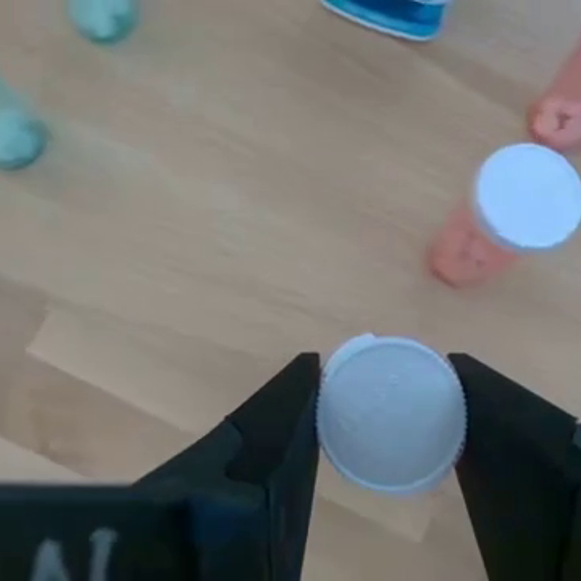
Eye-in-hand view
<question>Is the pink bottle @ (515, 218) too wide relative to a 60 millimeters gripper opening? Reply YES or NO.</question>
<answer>NO</answer>
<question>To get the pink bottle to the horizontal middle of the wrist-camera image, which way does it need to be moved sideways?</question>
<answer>left</answer>
